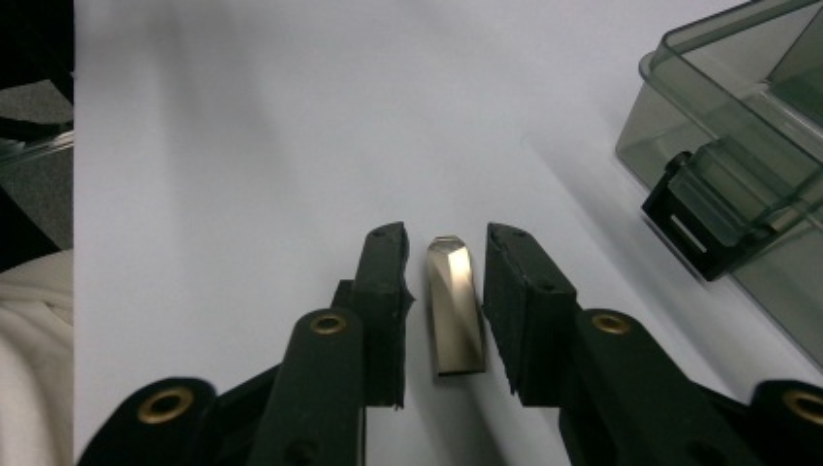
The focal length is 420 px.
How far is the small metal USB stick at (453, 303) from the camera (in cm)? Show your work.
Physical size: about 3.6 cm
Endpoints: (446, 238), (462, 373)
Size in the image = sqrt((462 - 446)^2 + (373 - 238)^2) = 136 px
Depth = focal length * physical size / size in the image = 420 * 3.6 / 136 = 11.1 cm
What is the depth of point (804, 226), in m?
0.09
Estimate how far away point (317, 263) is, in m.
0.13
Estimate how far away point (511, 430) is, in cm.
9.8
